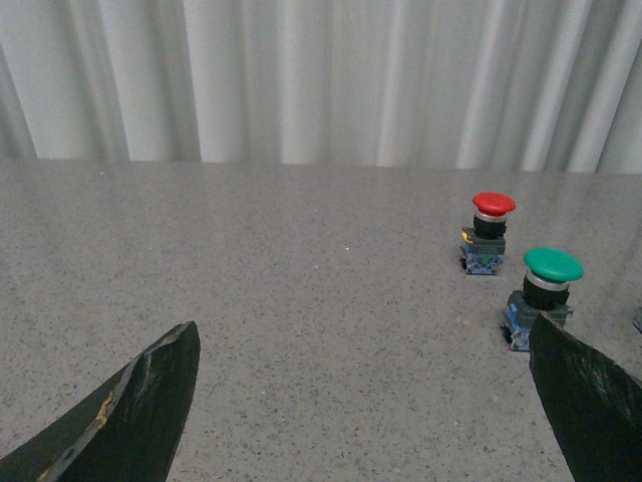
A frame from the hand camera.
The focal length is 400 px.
Relative to where the hand is now, is the green-capped pushbutton located at (552,265) left or right? Answer: right
Tell the distance of the fingers tips to the red-capped pushbutton located at (494,205). Report lengths in millimeters. Answer: 308
